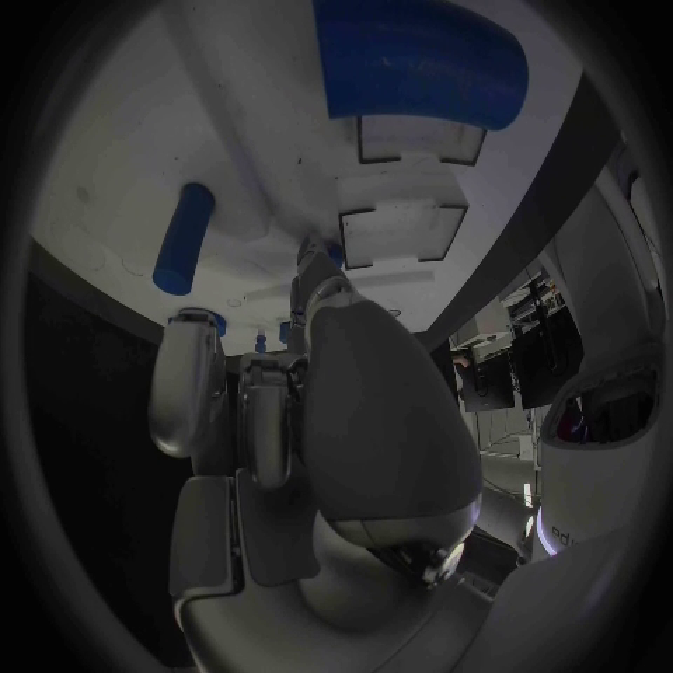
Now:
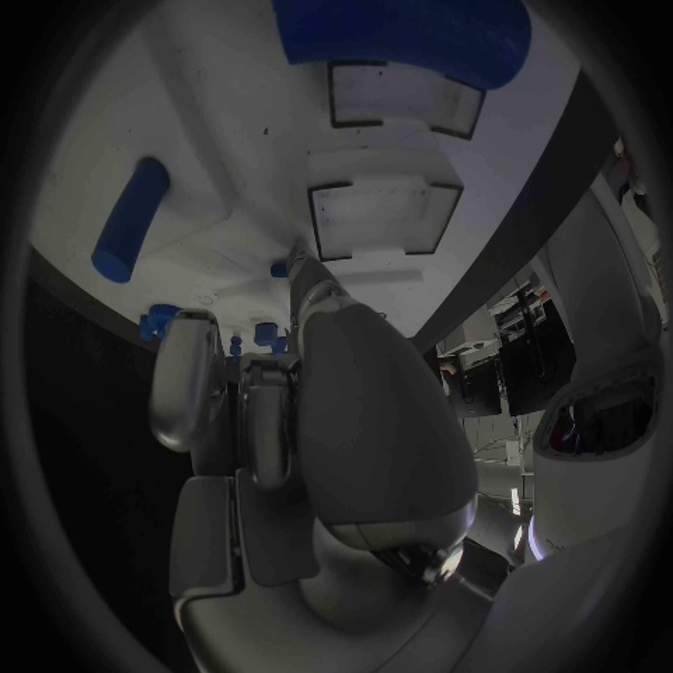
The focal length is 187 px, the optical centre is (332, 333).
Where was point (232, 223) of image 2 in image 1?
[266, 237]
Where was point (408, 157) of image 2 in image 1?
[421, 181]
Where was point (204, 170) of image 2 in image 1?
[248, 196]
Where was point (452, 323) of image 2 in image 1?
[462, 317]
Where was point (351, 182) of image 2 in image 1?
[374, 208]
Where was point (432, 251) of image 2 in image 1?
[442, 258]
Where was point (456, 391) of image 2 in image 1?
[469, 384]
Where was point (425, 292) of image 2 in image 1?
[436, 290]
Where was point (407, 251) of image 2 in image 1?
[419, 258]
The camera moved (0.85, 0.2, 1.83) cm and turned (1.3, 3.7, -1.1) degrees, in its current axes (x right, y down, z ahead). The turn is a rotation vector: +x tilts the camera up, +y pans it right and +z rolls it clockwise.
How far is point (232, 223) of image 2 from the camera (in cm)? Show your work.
Match in image 1: (266, 237)
Lens distortion: too large to triangulate
Depth by eye ≈ 9.3 cm
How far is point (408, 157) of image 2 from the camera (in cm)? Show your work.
Match in image 1: (421, 181)
Lens distortion: too large to triangulate
Depth by eye ≈ 6.7 cm
